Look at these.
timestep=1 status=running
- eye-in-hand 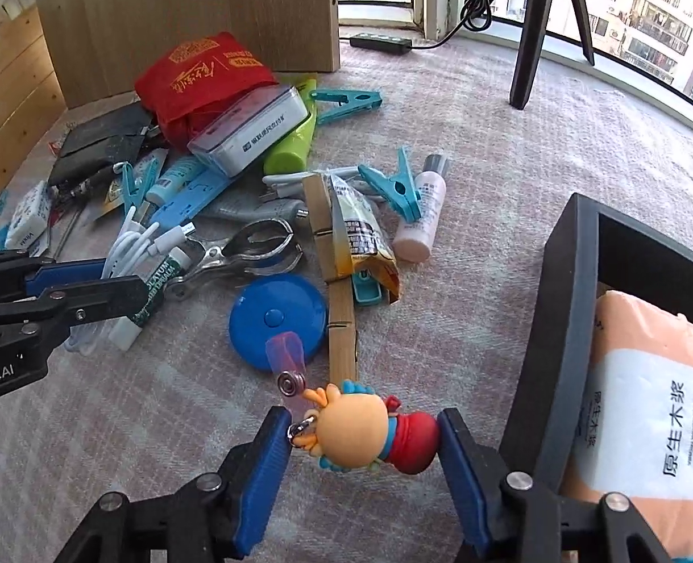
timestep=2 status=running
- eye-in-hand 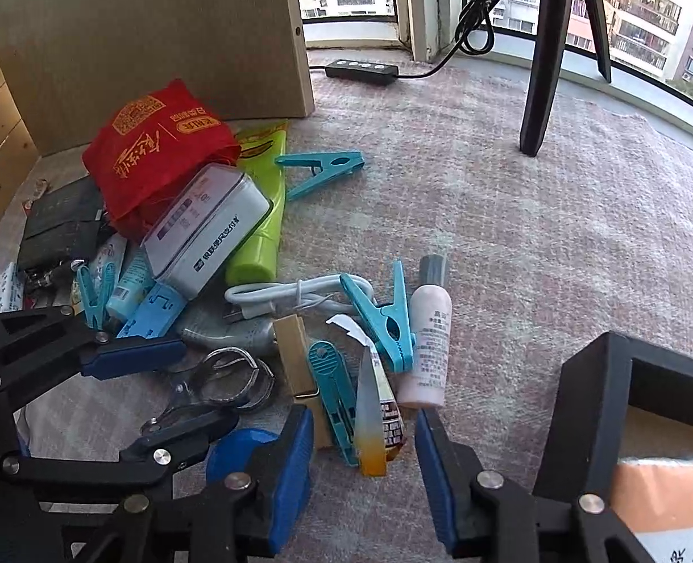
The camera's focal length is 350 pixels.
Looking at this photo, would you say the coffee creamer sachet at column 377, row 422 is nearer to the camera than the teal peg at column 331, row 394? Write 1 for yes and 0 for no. 1
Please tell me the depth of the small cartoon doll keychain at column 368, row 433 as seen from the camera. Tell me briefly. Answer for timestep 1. It's about 0.101 metres away.
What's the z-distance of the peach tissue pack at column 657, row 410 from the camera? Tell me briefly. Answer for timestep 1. Close to 0.083 metres.
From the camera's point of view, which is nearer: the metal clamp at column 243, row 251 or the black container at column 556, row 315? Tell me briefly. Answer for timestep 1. The black container is closer to the camera.
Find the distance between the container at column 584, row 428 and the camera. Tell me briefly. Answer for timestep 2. Roughly 0.096 metres.
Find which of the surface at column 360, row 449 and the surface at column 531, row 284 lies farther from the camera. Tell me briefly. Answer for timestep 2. It's the surface at column 531, row 284.
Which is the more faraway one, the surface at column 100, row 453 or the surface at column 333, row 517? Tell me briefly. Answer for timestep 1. I think the surface at column 100, row 453.
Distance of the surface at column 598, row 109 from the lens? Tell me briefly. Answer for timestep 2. It's about 0.224 metres away.
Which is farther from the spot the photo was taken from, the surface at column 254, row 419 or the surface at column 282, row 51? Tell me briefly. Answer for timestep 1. Looks like the surface at column 282, row 51.
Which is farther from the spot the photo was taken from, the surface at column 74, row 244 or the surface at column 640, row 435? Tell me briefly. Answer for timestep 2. The surface at column 74, row 244, by depth.
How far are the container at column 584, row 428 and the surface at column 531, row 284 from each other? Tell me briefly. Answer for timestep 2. Around 0.085 metres, point to point.
